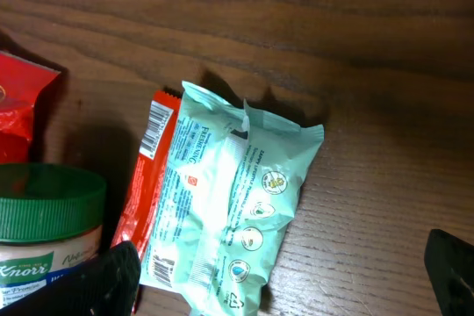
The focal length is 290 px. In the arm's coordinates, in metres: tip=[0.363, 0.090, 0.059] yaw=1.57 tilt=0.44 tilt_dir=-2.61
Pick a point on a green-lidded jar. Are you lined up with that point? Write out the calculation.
Green-lidded jar: pixel (50, 194)
Spot straight below the gripper: (304, 212)
Gap right in the image ≈ -0.133 m
Gap up in the image ≈ 0.011 m
Image right, in the arm's axes = (cos(yaw), sin(yaw)) = (cos(1.57), sin(1.57)) = (0.001, 1.000)
Image up, in the arm's axes = (-sin(yaw), cos(yaw)) = (-1.000, 0.001)
Move = gap right * image right + gap up * image up = -0.133 * (0.001, 1.000) + 0.011 * (-1.000, 0.001) = (-0.011, -0.133) m
Goal = tip + move = (0.363, 0.090) + (-0.011, -0.133) = (0.352, -0.043) m
Distance to move = sqrt((-0.011)^2 + (-0.133)^2) = 0.133 m
Lined up (within 0.02 m)? 0.133 >= 0.02, so no
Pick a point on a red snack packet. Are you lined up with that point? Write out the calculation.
Red snack packet: pixel (25, 77)
Spot straight below the gripper: (304, 212)
Gap right in the image ≈ -0.184 m
Gap up in the image ≈ 0.082 m
Image right, in the arm's axes = (cos(yaw), sin(yaw)) = (cos(1.57), sin(1.57)) = (0.001, 1.000)
Image up, in the arm's axes = (-sin(yaw), cos(yaw)) = (-1.000, 0.001)
Move = gap right * image right + gap up * image up = -0.184 * (0.001, 1.000) + 0.082 * (-1.000, 0.001) = (-0.082, -0.184) m
Goal = tip + move = (0.363, 0.090) + (-0.082, -0.184) = (0.281, -0.094) m
Distance to move = sqrt((-0.082)^2 + (-0.184)^2) = 0.201 m
Lined up (within 0.02 m)? 0.201 >= 0.02, so no
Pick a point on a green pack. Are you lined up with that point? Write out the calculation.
Green pack: pixel (243, 152)
Spot straight below the gripper: (304, 212)
Gap right in the image ≈ -0.027 m
Gap up in the image ≈ 0.035 m
Image right, in the arm's axes = (cos(yaw), sin(yaw)) = (cos(1.57), sin(1.57)) = (0.001, 1.000)
Image up, in the arm's axes = (-sin(yaw), cos(yaw)) = (-1.000, 0.001)
Move = gap right * image right + gap up * image up = -0.027 * (0.001, 1.000) + 0.035 * (-1.000, 0.001) = (-0.035, -0.027) m
Goal = tip + move = (0.363, 0.090) + (-0.035, -0.027) = (0.328, 0.063) m
Distance to move = sqrt((-0.035)^2 + (-0.027)^2) = 0.044 m
Lined up (within 0.02 m)? 0.044 >= 0.02, so no
